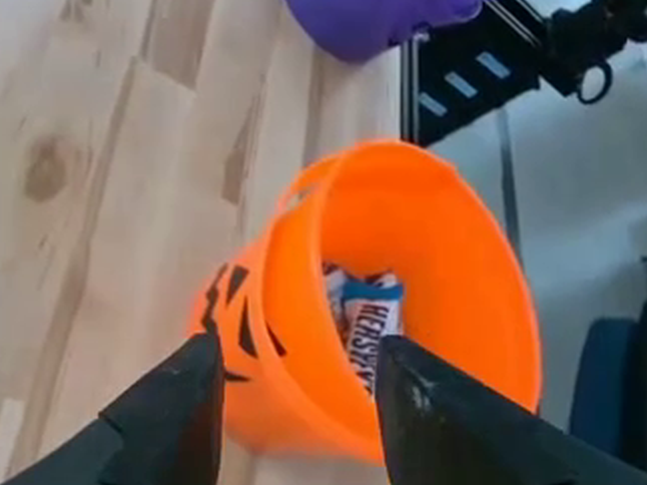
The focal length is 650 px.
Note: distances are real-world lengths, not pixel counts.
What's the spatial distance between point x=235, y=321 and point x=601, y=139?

approximately 352.8 cm

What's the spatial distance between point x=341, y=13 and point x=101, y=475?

approximately 45.9 cm

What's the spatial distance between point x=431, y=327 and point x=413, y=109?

approximately 25.6 cm

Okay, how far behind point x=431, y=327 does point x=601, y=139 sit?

approximately 310.1 cm

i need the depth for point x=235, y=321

approximately 29.0 cm

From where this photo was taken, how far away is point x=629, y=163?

approximately 361.8 cm

